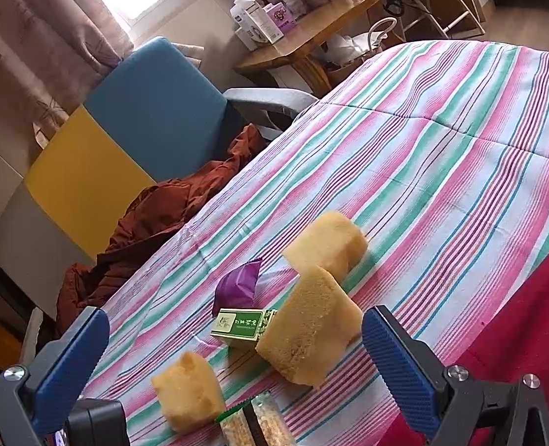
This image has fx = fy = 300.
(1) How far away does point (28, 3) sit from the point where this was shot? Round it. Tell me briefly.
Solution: The distance between the lens and point (28, 3) is 63 cm.
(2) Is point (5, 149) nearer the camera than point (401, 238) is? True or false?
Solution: false
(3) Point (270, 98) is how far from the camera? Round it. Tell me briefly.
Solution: The camera sees point (270, 98) at a depth of 73 cm.
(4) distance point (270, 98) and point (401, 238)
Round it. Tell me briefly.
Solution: The straight-line distance between point (270, 98) and point (401, 238) is 59 cm.
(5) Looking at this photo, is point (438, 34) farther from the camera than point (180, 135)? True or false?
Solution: true
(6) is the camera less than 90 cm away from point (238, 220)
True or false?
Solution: true
